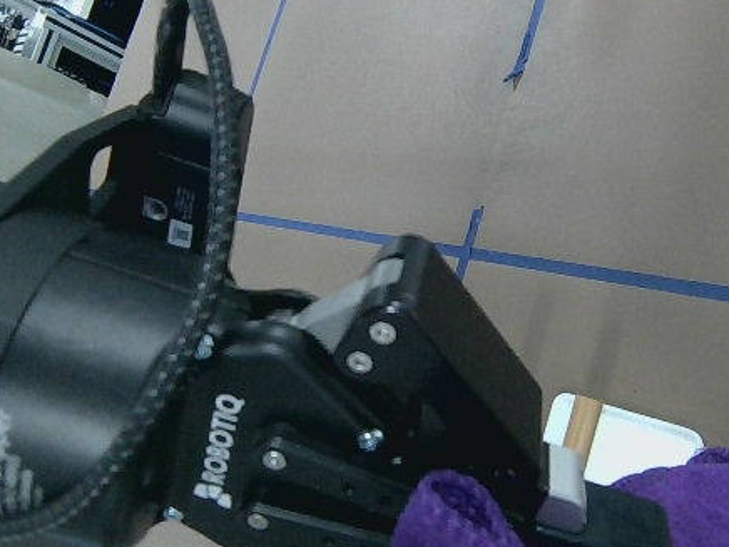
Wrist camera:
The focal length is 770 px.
What is the distance between the camera and the spot at [699, 546]?
1: 208 millimeters
2: 294 millimeters
3: 148 millimeters
1
Does the spot at [652, 127] lie farther from the camera than the spot at [44, 519]?
1: No
2: Yes
2
please estimate depth for the spot at [333, 188]
1: 392 millimeters
2: 790 millimeters
2
For my depth test, please say which of the spot at [184, 89] and the spot at [373, 397] is the farther object.
1: the spot at [184, 89]
2: the spot at [373, 397]
1
What's the z-distance of the spot at [565, 132] from the camera?
1: 600 millimeters
2: 1158 millimeters
1
How long would a straight line from the spot at [699, 546] to the spot at [373, 397] be?
1: 108 millimeters
2: 185 millimeters
3: 37 millimeters
4: 63 millimeters
1
how far is it the spot at [184, 89] to the spot at [652, 127]
1: 423 millimeters
2: 251 millimeters
1
